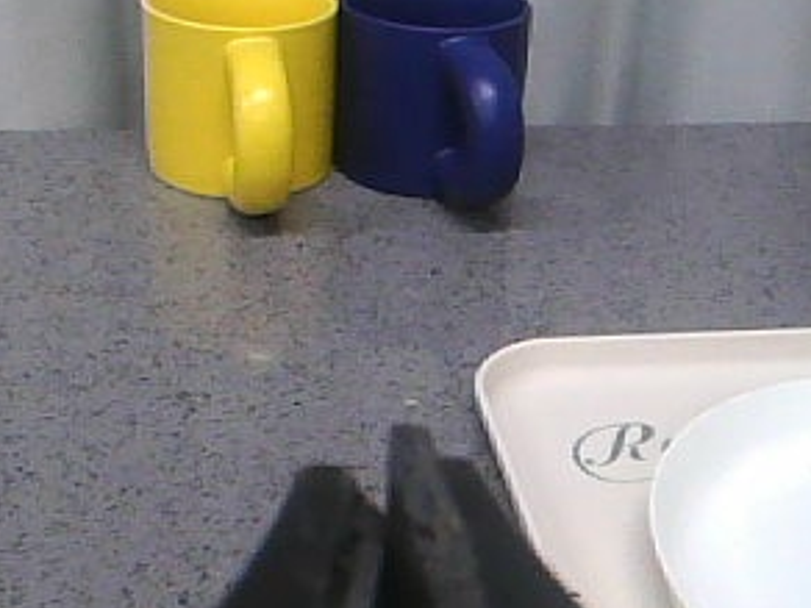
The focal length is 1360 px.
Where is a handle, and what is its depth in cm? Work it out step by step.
Location: (473, 173)
Endpoints: (476, 208), (484, 38)
Apparent size = sqrt((484 - 476)^2 + (208 - 38)^2) = 170 px
Real size: about 7.4 cm
Depth = focal length * real size / apparent size = 1360 * 7.4 / 170 = 59.2 cm
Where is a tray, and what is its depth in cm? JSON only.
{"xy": [579, 409], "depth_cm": 47.0}
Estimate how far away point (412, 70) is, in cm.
60.2
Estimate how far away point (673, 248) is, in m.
0.59
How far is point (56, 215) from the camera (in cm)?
59.7
